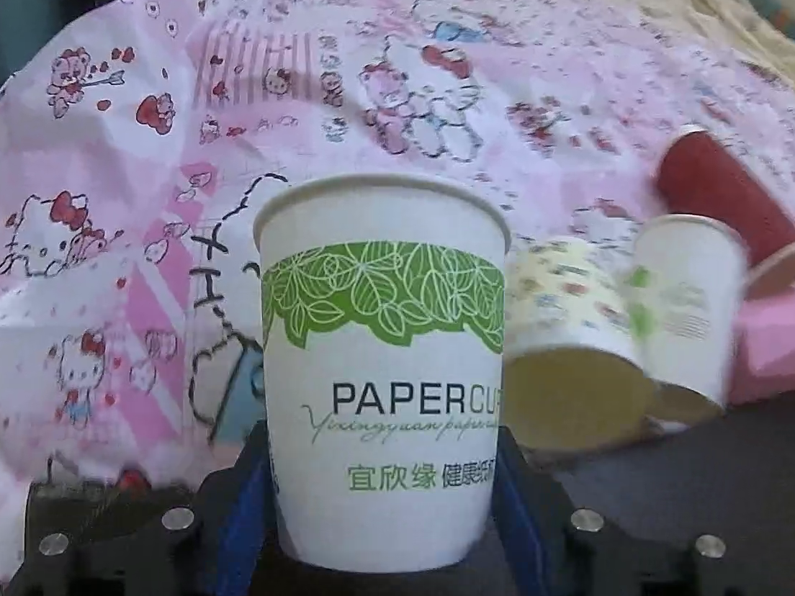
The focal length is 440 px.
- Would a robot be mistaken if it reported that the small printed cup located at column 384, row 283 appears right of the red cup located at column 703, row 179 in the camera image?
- Yes
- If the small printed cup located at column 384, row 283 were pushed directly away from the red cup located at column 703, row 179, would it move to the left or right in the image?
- Left
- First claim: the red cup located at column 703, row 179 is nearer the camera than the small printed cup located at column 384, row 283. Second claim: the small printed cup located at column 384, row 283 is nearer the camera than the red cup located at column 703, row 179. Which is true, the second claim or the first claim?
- The second claim
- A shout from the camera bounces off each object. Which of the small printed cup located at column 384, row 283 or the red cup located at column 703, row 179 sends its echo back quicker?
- The small printed cup
